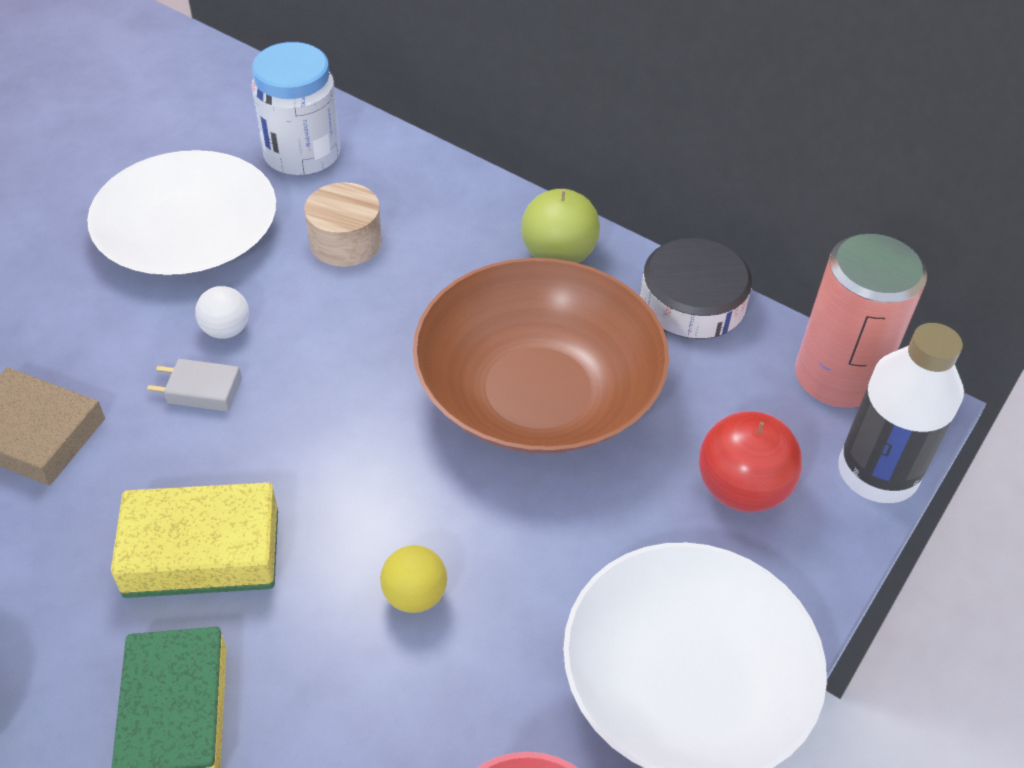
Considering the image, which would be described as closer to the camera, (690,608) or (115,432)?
(690,608)

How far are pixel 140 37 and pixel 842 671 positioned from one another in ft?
3.71

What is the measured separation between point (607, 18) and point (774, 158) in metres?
0.20

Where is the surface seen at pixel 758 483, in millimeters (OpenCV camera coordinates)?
(162, 65, 771)

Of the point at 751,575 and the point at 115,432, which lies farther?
the point at 115,432

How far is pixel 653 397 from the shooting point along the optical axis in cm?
81.6

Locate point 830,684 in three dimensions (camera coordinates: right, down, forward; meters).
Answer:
(0.423, 0.400, 1.560)

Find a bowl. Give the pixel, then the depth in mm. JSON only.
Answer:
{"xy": [540, 355], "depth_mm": 897}

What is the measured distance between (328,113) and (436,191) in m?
0.11

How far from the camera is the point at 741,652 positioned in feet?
2.43

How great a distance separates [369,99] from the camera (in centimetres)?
136.0

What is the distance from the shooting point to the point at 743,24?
1.00 m

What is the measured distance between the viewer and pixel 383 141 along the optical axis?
106.3 cm

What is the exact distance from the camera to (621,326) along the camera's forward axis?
888 millimetres

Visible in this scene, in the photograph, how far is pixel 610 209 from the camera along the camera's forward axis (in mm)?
1236

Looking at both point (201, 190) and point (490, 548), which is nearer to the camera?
point (490, 548)

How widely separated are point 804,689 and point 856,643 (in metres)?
0.81

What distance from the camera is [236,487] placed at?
2.548 feet
